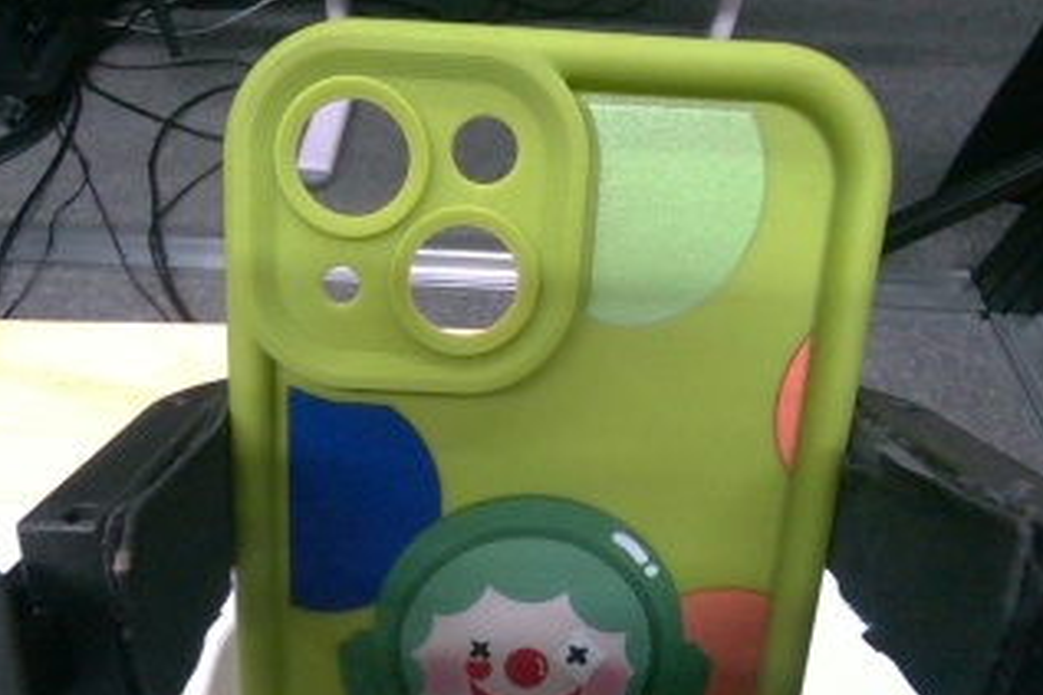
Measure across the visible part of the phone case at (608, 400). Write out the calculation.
Real size ≈ 7.1 cm
Opposite edges: (235, 400), (850, 400)
Size in the image = 850 - 235 = 615 px
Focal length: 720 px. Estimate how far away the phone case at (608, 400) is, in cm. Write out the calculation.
Depth = focal length · real size / size in the image = 720 · 7.1 / 615 = 8.3 cm
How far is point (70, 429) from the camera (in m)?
0.28
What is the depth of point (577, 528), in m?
0.08
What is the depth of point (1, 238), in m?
1.23
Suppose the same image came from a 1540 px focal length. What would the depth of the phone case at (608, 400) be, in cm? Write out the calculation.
Depth = focal length · real size / size in the image = 1540 · 7.1 / 615 = 17.8 cm
